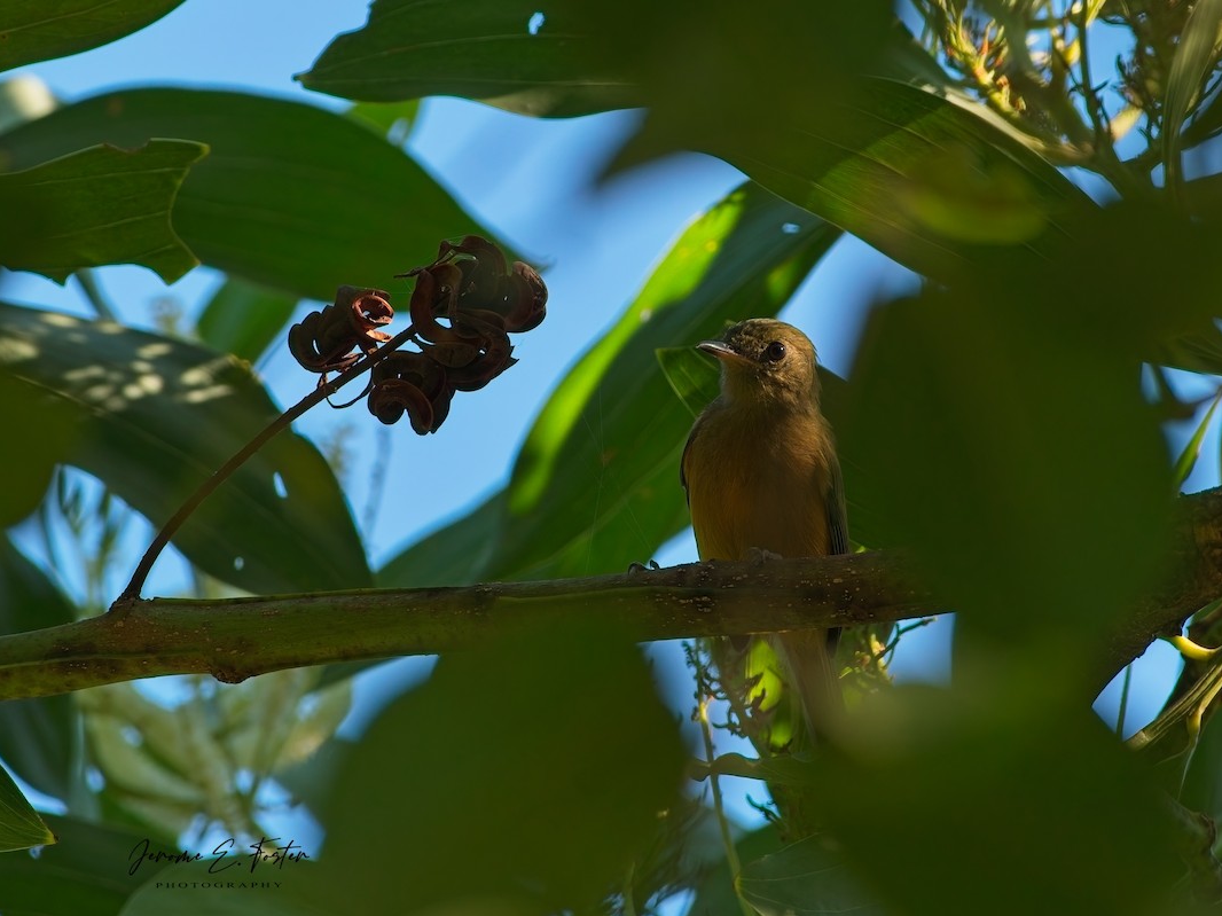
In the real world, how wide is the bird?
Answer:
Approx. 42 mm
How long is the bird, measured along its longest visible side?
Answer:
Approx. 121 mm
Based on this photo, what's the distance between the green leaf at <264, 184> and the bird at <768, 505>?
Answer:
Approx. 167 mm
